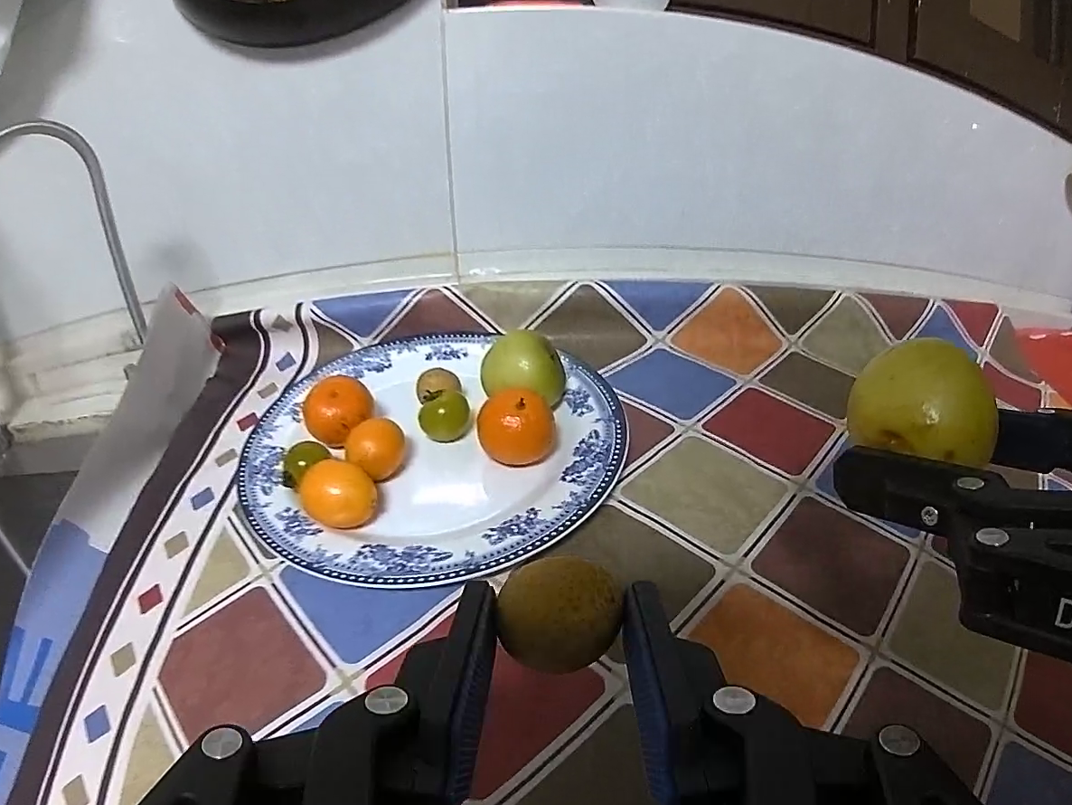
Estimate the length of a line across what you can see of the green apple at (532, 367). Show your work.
Physical span ~ 4.7 cm
Opposite edges: (482, 358), (565, 374)
Apparent span = sqrt((565 - 482)**2 + (374 - 358)**2) = 85 px
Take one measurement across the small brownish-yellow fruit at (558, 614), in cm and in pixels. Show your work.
Physical span ~ 2.6 cm
Opposite edges: (556, 674), (562, 553)
Apparent span = sqrt((562 - 556)**2 + (674 - 553)**2) = 121 px
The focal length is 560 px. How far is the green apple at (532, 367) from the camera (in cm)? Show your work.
Depth = focal length * physical span / apparent span = 560 * 4.7 / 85 = 31.0 cm
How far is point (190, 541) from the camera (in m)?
0.248
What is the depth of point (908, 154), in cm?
35.3
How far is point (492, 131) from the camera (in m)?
0.336
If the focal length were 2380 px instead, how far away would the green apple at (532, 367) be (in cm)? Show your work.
Depth = focal length * physical span / apparent span = 2380 * 4.7 / 85 = 131.6 cm
